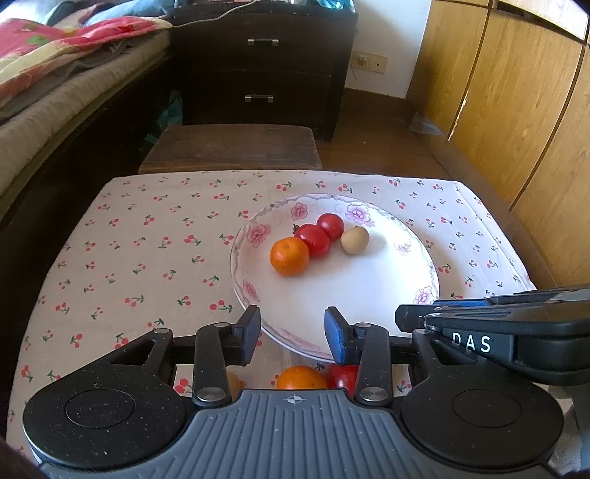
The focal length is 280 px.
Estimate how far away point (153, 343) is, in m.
0.084
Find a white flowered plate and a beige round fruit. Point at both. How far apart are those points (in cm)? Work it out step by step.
White flowered plate: at (350, 287), depth ≈ 24.9 cm
Beige round fruit: at (355, 240), depth ≈ 26.3 cm
Difference in the image plane ≈ 4.4 cm
Depth difference = 26.3 − 24.9 = 1.4 cm
Straight-line distance = √(difference in the image plane² + depth difference²) = √(4.4² + 1.4²) = 4.6 cm
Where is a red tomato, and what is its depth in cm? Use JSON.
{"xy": [342, 376], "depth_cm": 17.4}
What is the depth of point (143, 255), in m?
0.253
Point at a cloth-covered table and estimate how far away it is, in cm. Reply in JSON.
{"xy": [148, 258], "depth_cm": 25.2}
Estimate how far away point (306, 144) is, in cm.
43.4
